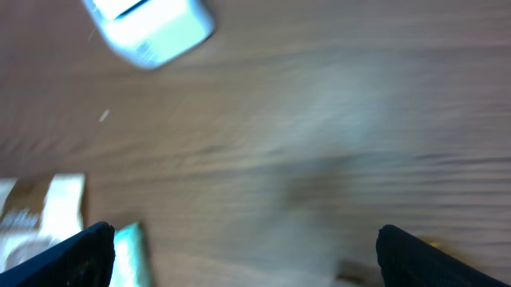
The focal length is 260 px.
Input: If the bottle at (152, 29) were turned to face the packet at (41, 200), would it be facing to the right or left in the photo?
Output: left
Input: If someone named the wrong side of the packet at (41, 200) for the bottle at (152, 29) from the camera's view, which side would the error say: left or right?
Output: left
